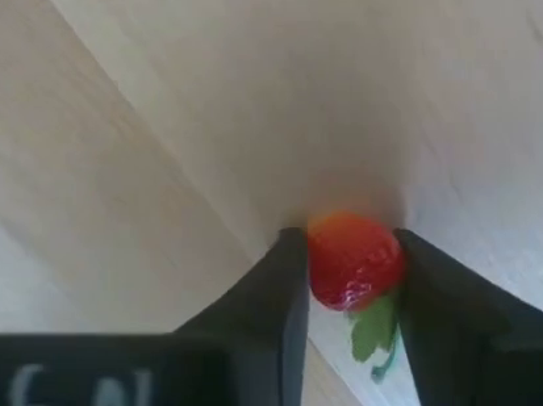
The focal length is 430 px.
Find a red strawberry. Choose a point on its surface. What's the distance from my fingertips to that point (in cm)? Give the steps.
Where the fingertips would meet: at (349, 265), depth ≈ 10.9 cm
Red strawberry: at (355, 250), depth ≈ 9.4 cm
Ahead = object depth - fingertip depth = 9.4 - 10.9 = -1.5 cm
Right of the fingertips ≈ 0.0 cm
Down from the fingertips ≈ -0.6 cm
Distance = √(ahead² + right² + down²) = √((-1.5)² + 0.0² + (-0.6)²) = 1.6 cm
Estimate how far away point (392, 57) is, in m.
0.090
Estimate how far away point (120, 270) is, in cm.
10.4
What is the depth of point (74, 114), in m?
0.092
